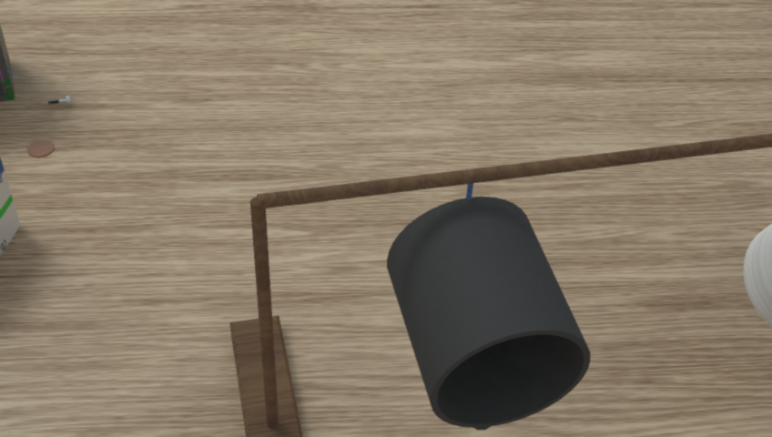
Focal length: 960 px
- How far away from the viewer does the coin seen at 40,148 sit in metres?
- 0.707m.
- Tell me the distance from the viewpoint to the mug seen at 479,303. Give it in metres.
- 0.403m.
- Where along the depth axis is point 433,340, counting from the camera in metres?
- 0.409m.
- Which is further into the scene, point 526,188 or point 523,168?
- Point 526,188.
